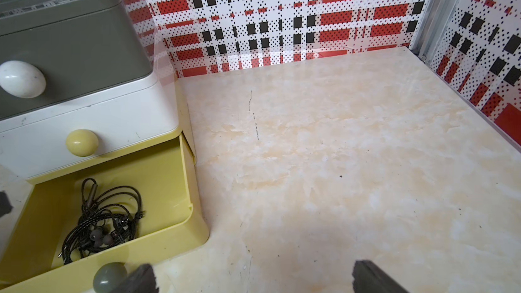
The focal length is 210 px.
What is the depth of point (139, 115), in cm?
24.9
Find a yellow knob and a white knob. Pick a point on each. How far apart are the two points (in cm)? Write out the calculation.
Yellow knob: pixel (81, 142), depth ~ 22.9 cm
White knob: pixel (20, 80), depth ~ 17.6 cm
Difference in the image plane ~ 4.6 cm
Depth difference = 22.9 - 17.6 = 5.3 cm
Straight-line distance = sqrt(difference in the image plane**2 + depth difference**2) = sqrt(4.6**2 + 5.3**2) = 7.0 cm
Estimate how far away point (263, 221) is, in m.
0.265
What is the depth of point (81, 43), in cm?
19.2
